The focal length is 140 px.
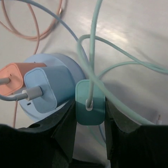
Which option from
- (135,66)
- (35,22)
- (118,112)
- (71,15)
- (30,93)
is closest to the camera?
(118,112)

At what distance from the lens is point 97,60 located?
0.18 m

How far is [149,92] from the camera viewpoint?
0.16 m

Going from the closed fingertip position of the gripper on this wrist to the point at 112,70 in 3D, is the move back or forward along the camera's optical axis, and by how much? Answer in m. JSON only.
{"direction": "forward", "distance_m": 0.021}

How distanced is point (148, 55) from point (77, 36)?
9.2 cm

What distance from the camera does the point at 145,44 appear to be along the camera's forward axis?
0.488ft

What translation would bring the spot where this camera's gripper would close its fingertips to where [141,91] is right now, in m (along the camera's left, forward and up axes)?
(-0.061, 0.011, 0.008)

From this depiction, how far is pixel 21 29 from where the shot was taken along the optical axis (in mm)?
217

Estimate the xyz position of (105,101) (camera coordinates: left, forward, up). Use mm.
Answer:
(-20, 128, -17)

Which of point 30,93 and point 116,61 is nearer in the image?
point 30,93

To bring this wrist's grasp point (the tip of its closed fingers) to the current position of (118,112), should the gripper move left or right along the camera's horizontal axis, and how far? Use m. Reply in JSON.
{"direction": "right", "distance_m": 0.018}

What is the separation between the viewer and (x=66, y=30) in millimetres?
186

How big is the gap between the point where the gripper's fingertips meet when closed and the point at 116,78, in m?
0.05

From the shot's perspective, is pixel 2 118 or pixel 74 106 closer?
pixel 74 106

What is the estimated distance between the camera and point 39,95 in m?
0.14

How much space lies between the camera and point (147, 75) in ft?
0.51

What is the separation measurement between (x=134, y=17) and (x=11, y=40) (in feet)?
0.63

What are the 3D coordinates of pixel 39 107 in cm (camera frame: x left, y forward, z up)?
(4.7, 15.2, -2.5)

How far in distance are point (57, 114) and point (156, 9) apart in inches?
5.68

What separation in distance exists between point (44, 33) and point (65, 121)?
156mm

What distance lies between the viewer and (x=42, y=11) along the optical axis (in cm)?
19.6

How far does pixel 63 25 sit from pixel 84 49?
0.04 m

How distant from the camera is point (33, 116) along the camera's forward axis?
0.654 feet

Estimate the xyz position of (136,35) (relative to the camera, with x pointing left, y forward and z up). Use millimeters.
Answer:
(-59, 152, 55)

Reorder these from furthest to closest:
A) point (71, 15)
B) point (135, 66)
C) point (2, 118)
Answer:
point (2, 118) → point (71, 15) → point (135, 66)

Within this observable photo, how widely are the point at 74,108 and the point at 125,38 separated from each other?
100mm
